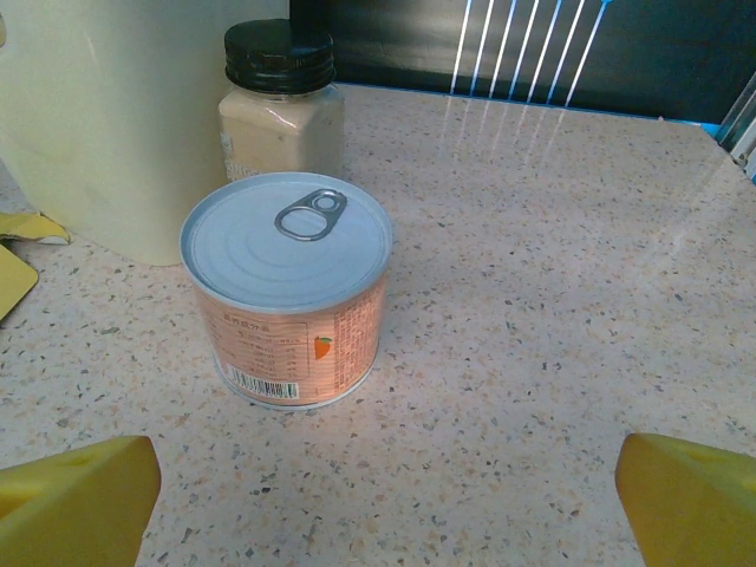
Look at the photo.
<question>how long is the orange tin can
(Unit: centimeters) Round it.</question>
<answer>About 9cm.</answer>
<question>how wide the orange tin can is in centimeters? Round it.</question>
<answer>About 6cm.</answer>
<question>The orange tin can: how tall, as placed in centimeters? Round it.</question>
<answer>About 6cm.</answer>
